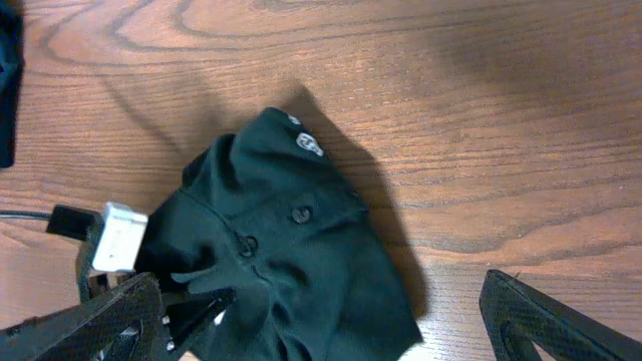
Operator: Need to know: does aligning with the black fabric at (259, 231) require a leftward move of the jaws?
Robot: yep
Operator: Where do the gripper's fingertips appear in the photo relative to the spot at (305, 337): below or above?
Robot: above
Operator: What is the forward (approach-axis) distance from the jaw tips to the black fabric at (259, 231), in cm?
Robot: 14.1 cm
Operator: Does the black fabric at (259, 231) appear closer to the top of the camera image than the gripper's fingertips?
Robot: yep
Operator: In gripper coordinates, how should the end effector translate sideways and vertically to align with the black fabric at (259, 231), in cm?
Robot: 4.6 cm to the left / 7.1 cm down
